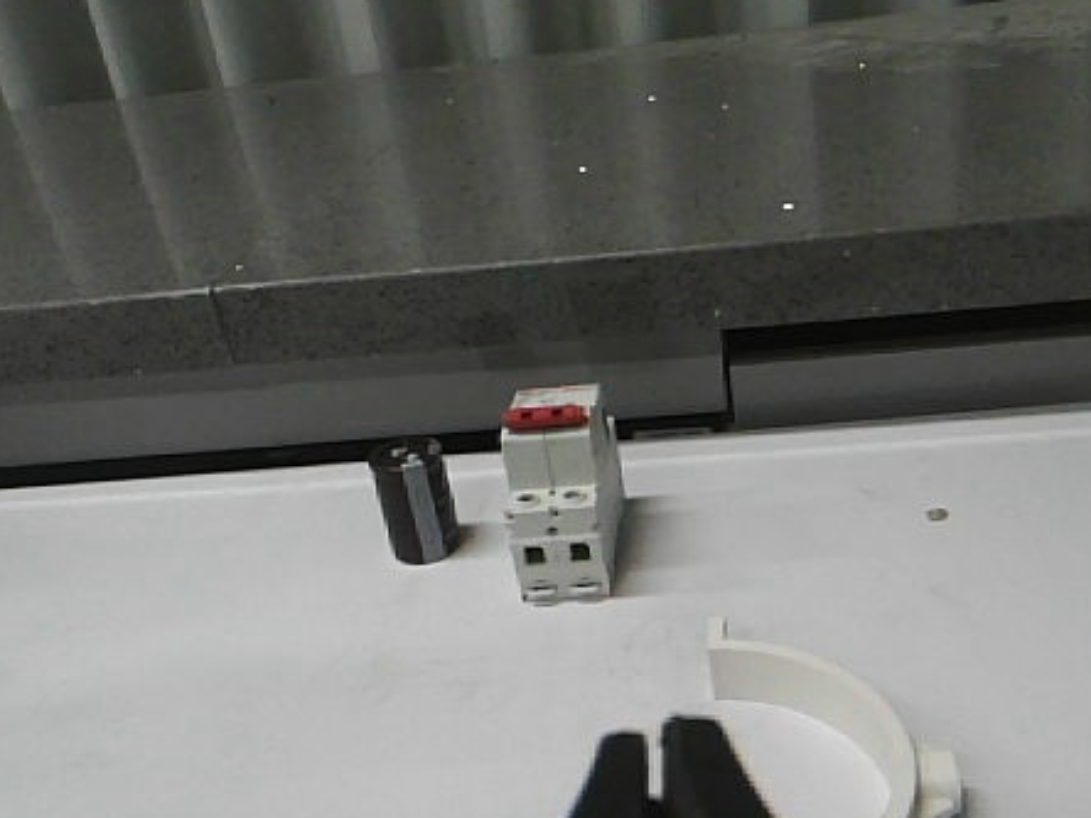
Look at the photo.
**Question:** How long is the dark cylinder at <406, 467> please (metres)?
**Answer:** About 0.052 metres, I think.

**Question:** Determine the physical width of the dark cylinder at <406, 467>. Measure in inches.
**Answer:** Probably around 1.1 inches.

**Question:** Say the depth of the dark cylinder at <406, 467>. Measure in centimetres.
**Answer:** 48.6 centimetres from the camera.

